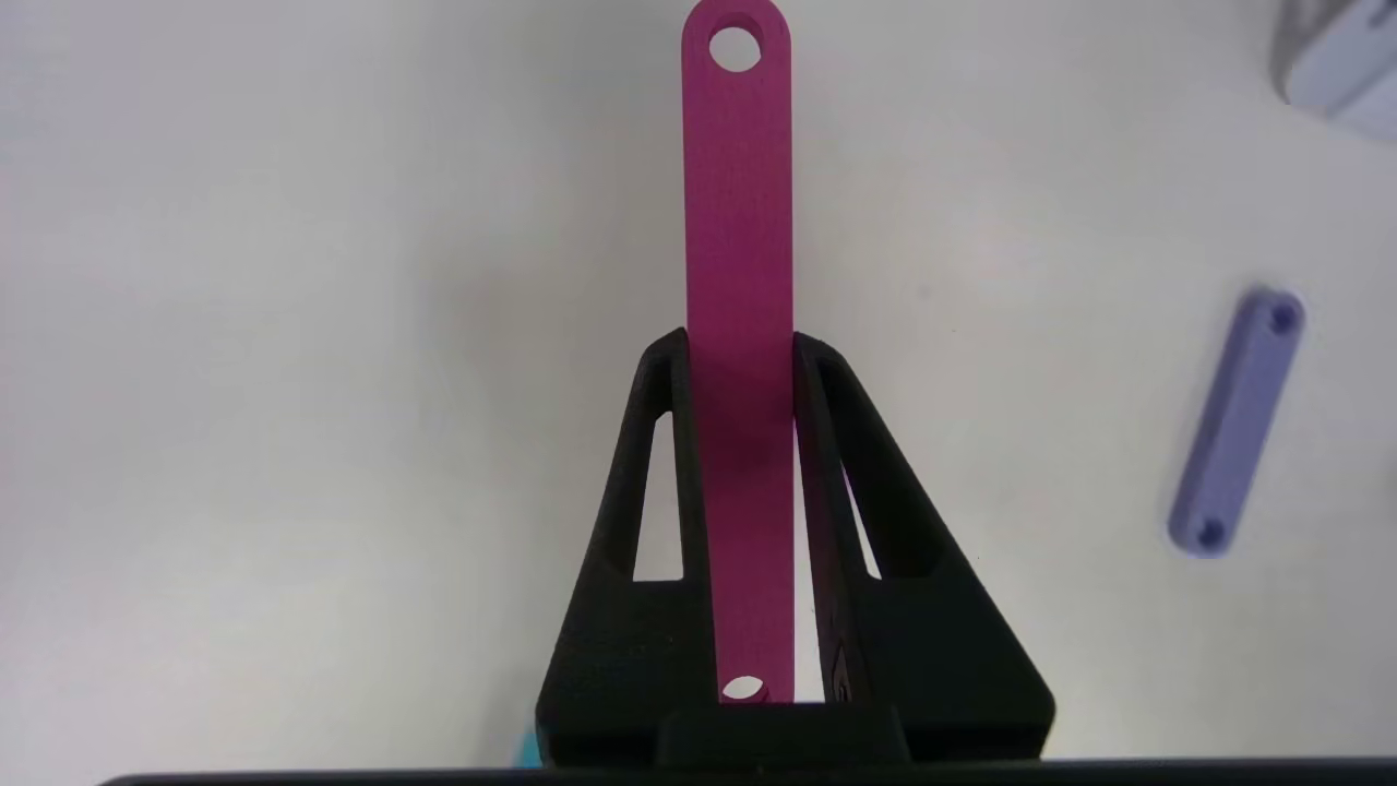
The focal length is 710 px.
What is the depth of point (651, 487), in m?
0.21
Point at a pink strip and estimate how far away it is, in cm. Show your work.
Position in the image: (739, 326)
Opposite edges: (690, 351), (791, 349)
Size in pixels = √((791 − 690)² + (351 − 349)²) = 101 px
Actual size ≈ 1.8 cm
Depth = focal length × actual size ÷ size in pixels = 710 × 1.8 ÷ 101 = 12.7 cm
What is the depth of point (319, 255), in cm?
19.4
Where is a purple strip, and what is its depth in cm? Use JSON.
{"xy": [1236, 420], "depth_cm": 22.3}
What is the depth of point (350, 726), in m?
0.20
